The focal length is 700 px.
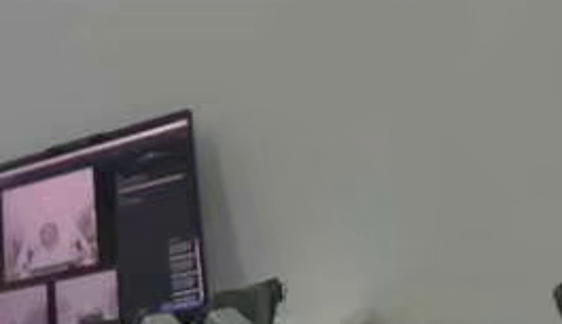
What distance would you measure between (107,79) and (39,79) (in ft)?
0.404

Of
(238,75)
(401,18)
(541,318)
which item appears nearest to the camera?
(541,318)

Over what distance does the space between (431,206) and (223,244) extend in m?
0.276

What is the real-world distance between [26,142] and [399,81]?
1.890ft

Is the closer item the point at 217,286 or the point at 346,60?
the point at 346,60

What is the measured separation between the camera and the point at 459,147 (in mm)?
739

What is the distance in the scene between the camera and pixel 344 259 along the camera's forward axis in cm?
80.8

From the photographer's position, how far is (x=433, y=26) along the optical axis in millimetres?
755

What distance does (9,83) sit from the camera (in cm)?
108.0

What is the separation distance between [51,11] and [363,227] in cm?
56.1

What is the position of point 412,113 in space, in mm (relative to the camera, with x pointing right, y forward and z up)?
(148, 767, 54)

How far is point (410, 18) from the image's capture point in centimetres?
76.9

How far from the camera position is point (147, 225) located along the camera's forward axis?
0.912 metres

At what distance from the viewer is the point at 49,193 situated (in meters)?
1.008

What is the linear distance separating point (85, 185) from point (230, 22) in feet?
0.956

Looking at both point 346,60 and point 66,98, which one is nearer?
point 346,60

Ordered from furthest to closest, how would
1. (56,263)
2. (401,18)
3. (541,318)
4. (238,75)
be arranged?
(56,263)
(238,75)
(401,18)
(541,318)

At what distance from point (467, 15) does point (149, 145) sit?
431 mm

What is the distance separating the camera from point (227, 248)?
35.05 inches

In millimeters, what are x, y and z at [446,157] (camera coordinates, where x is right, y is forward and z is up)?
(182, 747, 4)

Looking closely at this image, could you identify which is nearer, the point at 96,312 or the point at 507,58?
the point at 507,58

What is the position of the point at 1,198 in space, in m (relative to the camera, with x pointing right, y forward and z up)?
(-0.385, 1.054, -0.048)

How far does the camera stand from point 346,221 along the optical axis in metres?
0.808
